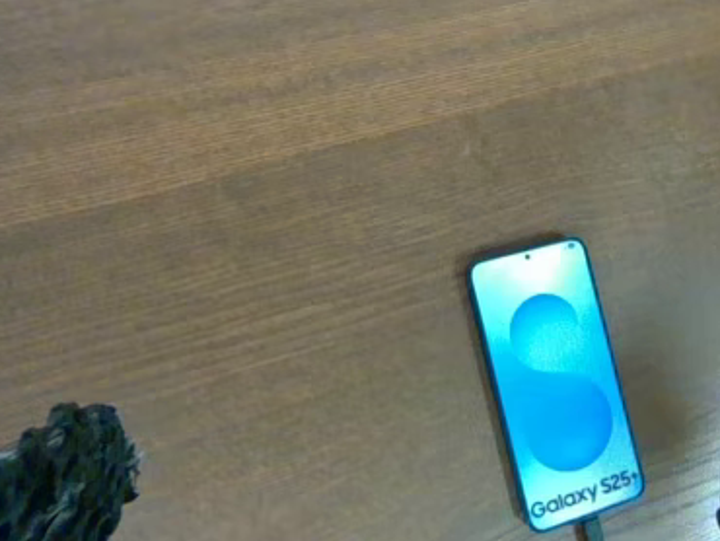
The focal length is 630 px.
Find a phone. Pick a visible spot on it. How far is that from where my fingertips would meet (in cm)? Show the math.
Where the fingertips would meet: pixel (430, 446), depth ≈ 9.5 cm
Phone: pixel (534, 287), depth ≈ 37.0 cm
Ahead = object depth − fingertip depth = 37.0 − 9.5 = 27.5 cm
Right of the fingertips ≈ 5.7 cm
Down from the fingertips ≈ 0.4 cm
Total distance = √(ahead² + right² + down²) = √(27.5² + 5.7² + 0.4²) = 28.1 cm
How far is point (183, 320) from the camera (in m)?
0.33
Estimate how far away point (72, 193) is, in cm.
32.6
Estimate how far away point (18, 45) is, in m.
0.33
